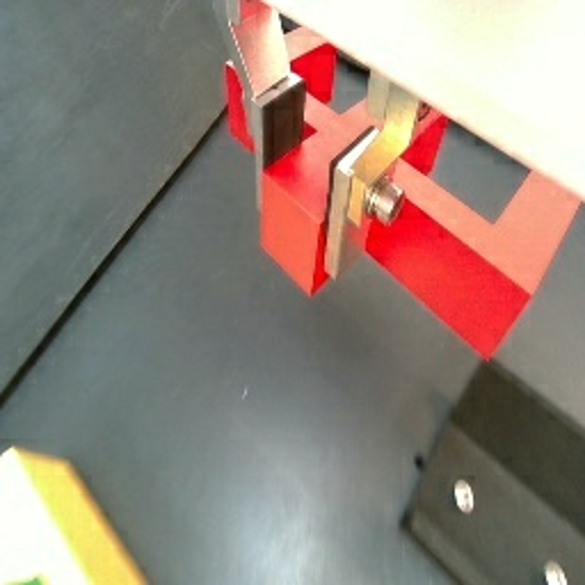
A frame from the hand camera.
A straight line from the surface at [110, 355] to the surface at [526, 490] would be 29.6 cm long.
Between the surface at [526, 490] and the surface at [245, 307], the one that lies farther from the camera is the surface at [245, 307].
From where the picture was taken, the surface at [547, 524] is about 19.9 cm away.
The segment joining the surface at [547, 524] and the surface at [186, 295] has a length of 26.5 cm.
